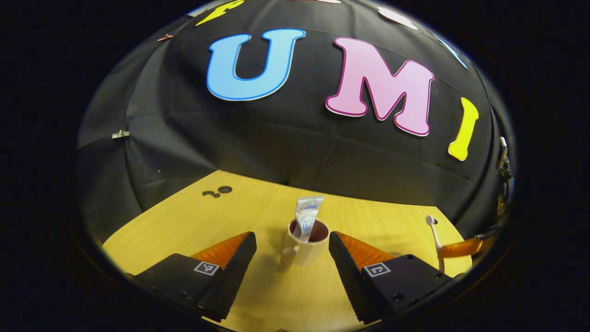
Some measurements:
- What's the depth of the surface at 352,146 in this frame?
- ~40.9 cm.
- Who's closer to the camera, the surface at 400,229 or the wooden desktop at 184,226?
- The wooden desktop at 184,226.
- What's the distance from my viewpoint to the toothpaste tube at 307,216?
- ~24.5 cm.
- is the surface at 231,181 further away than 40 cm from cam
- Yes.
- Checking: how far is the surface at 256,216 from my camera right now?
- ~36.3 cm.
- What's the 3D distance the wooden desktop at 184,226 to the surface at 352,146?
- ~52.0 cm.
